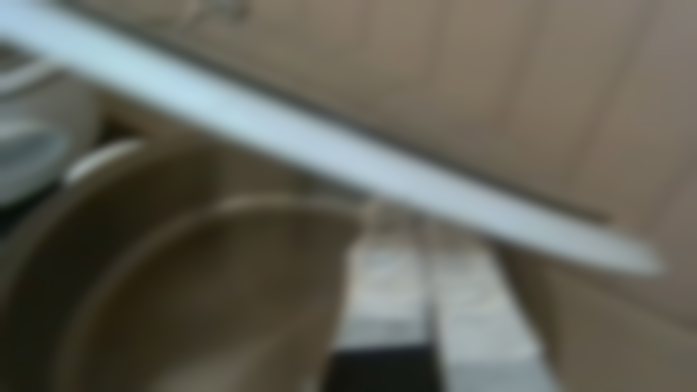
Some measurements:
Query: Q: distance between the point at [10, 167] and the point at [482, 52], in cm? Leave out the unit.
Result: 41.2
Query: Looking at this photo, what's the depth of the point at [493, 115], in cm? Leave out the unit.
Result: 38.2
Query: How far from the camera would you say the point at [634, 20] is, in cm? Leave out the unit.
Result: 29.1
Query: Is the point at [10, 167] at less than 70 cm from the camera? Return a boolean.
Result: True
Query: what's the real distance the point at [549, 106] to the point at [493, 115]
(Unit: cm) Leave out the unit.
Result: 4.8
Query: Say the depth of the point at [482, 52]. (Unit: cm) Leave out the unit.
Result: 36.4
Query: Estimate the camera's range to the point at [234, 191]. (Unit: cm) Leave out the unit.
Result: 39.8
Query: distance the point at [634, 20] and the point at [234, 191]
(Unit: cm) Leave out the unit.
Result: 34.2
